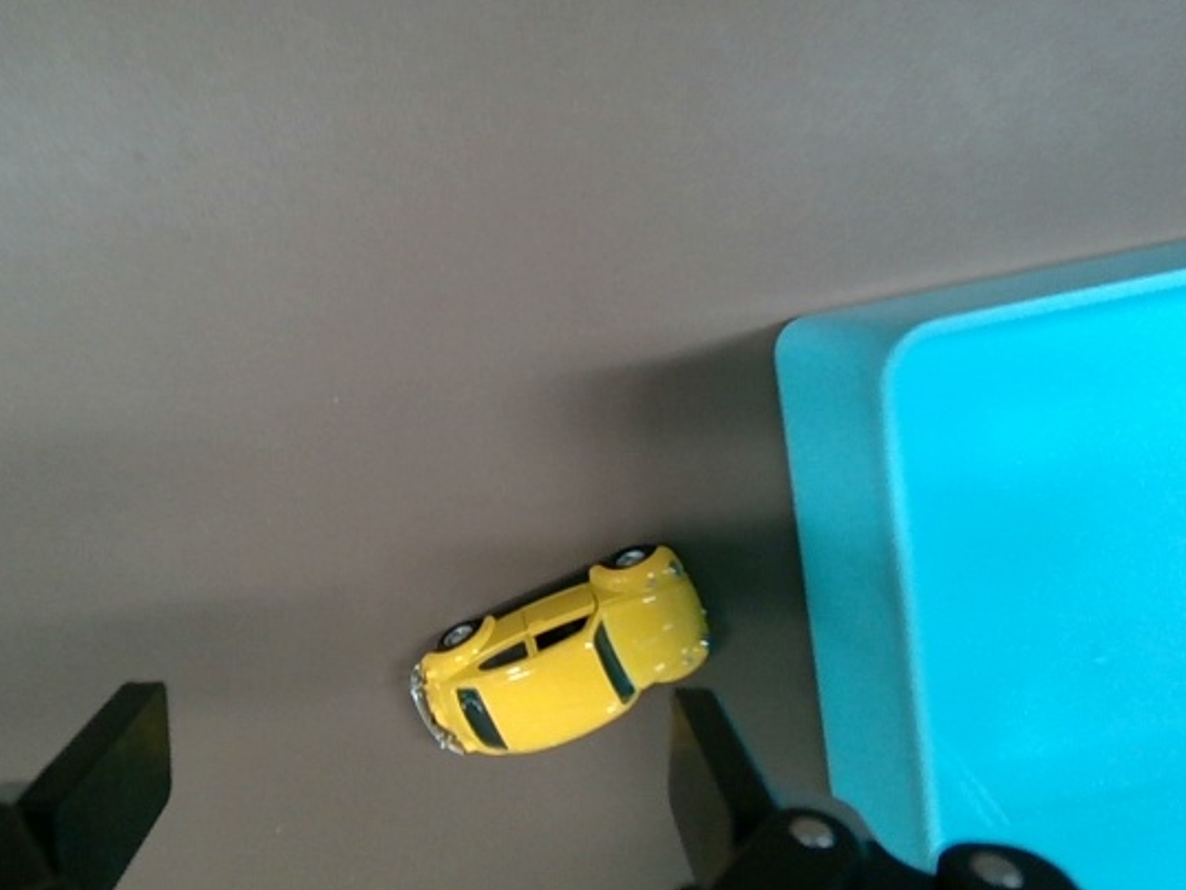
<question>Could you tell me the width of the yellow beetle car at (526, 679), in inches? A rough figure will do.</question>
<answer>2 in</answer>
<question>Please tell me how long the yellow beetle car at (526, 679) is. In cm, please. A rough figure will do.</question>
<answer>11 cm</answer>
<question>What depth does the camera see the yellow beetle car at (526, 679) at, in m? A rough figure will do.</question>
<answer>0.29 m</answer>
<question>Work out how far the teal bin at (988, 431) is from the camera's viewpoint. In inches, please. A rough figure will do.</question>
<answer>12 in</answer>
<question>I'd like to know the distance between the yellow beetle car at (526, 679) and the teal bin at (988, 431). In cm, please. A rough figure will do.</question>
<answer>19 cm</answer>
